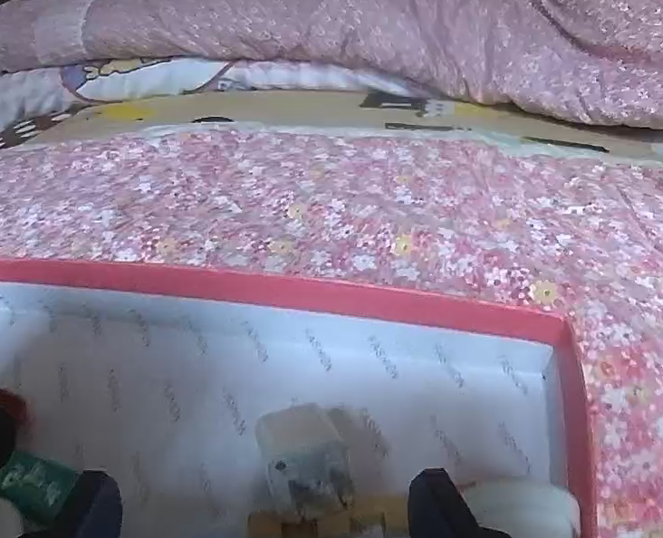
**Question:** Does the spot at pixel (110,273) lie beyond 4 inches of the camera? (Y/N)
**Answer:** Y

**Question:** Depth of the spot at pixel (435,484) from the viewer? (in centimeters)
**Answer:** About 10.0 centimeters

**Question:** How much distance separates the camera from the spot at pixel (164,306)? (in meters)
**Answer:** About 0.233 meters

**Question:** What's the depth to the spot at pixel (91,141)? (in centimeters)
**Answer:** About 49.6 centimeters

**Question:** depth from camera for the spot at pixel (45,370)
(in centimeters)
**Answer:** About 22.0 centimeters

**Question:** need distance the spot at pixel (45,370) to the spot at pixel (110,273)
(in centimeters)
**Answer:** About 5.3 centimeters

